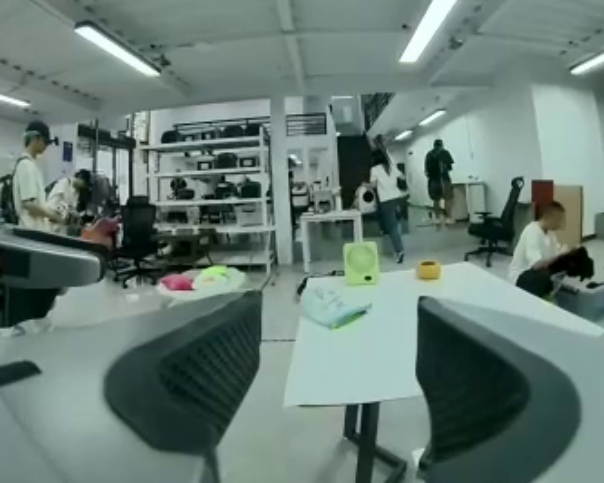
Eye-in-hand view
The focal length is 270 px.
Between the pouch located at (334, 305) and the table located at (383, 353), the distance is 0.23 meters.
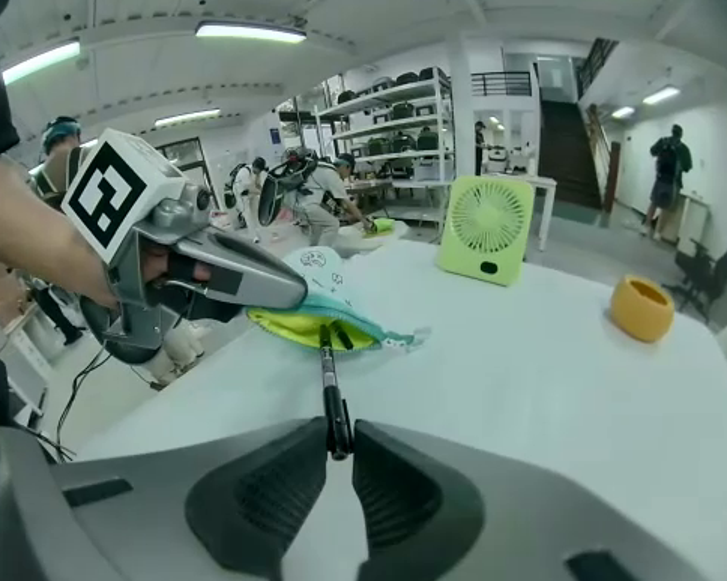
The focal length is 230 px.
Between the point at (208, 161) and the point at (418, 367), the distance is 6.62 meters.
